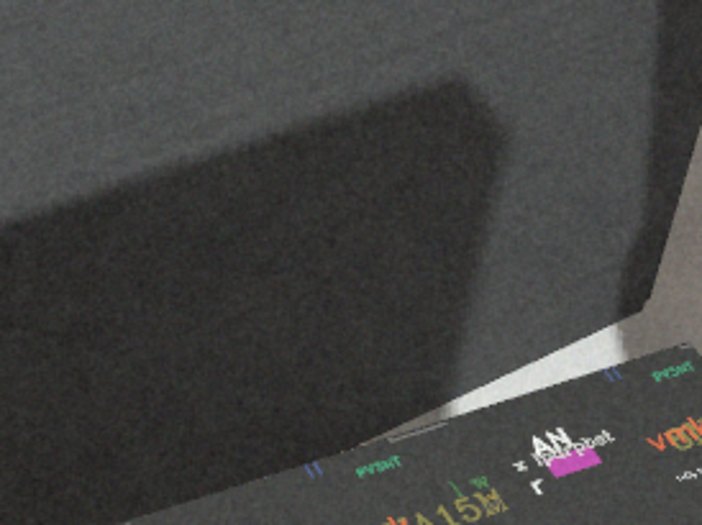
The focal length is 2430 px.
> Is pixel (613, 413) set back farther from the camera than pixel (513, 177)?
No.
> So how far away from us is pixel (359, 288) in this picture?
911 millimetres.
> Seen from the camera, which is farther off, pixel (536, 472) or pixel (21, 434)?
Pixel (21, 434).
> I need to know: is pixel (595, 336) over 3000 millimetres from the camera?
No.
> Checking: how far is pixel (513, 177) from pixel (595, 336)?
140 millimetres.
